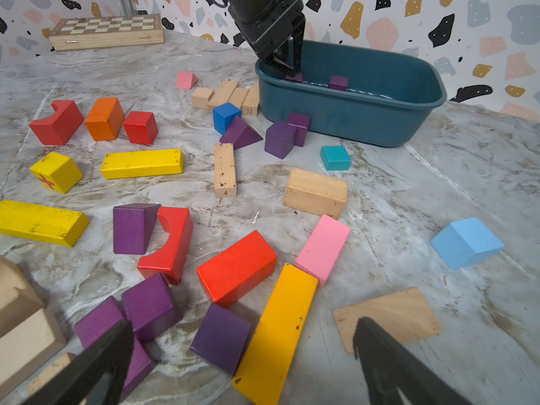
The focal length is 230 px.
If the light blue cube at (464, 243) were moved to the other side of the long yellow bar at (260, 377), which way would it travel in the picture, left or right?
left
After releasing the long yellow bar at (260, 377), which way in the camera image should the wrist move to get to the light blue cube at (464, 243), left or right?
right
